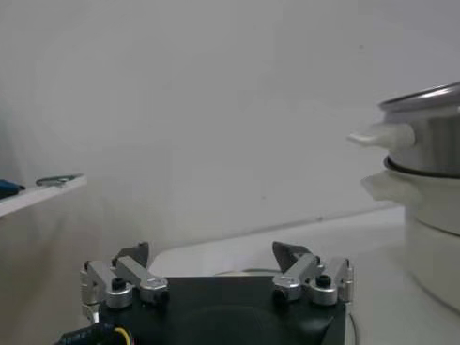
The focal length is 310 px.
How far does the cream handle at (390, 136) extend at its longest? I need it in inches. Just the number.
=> 2.7
